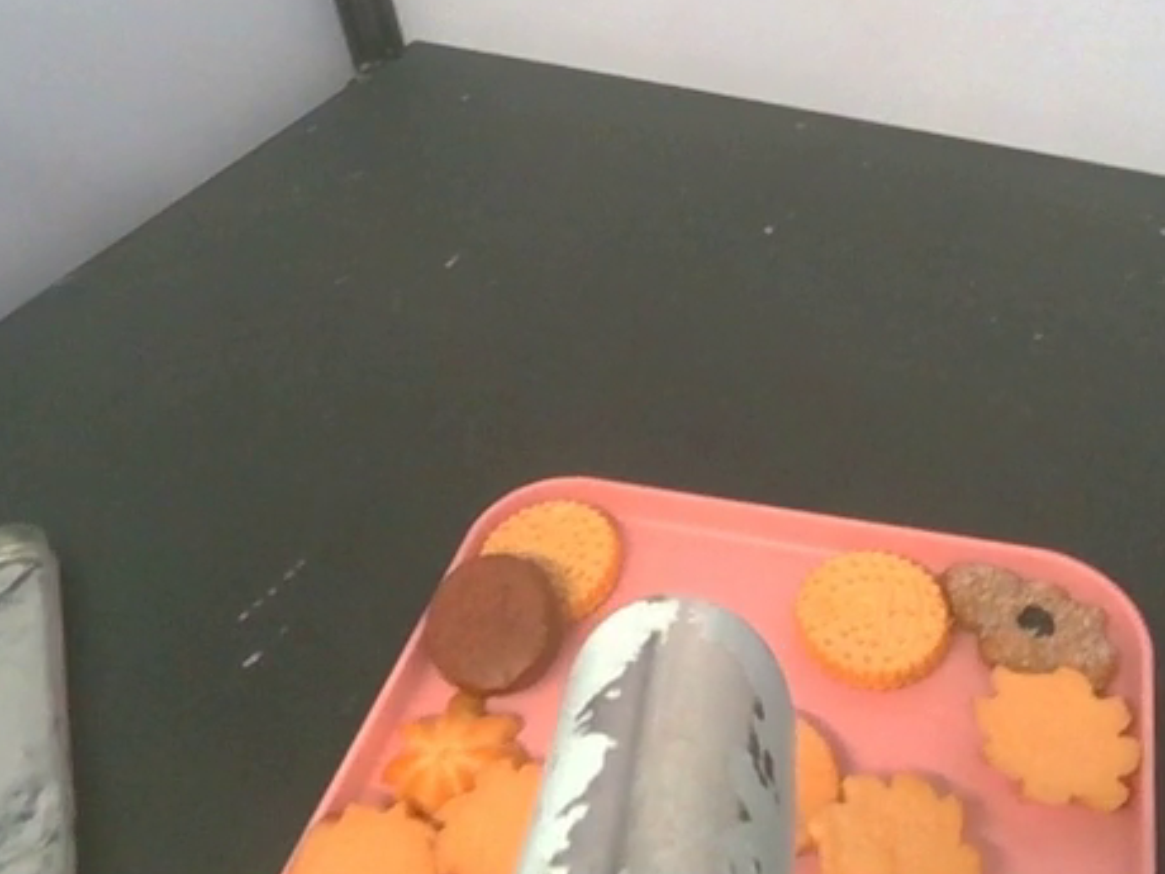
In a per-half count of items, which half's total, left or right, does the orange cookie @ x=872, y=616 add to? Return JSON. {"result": "right"}
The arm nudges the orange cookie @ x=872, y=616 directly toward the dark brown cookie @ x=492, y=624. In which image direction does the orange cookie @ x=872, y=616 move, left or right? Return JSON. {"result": "left"}
